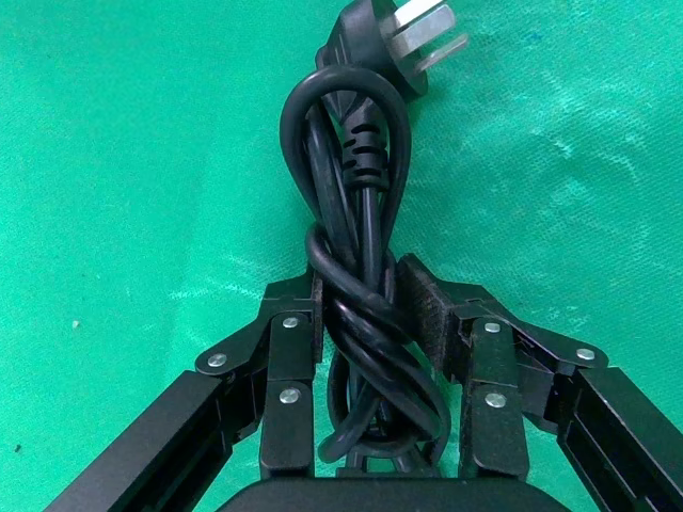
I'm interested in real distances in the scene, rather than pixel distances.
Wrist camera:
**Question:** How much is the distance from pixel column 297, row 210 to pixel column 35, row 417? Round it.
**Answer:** 6in.

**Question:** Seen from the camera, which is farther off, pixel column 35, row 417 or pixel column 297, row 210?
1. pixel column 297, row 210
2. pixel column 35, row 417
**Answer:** 2

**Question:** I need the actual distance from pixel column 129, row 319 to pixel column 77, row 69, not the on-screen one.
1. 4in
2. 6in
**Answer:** 1

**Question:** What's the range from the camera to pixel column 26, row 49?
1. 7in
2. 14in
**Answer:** 1

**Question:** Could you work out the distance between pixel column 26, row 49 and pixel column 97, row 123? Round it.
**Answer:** 2in.

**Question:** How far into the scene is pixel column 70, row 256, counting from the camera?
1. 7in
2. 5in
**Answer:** 1

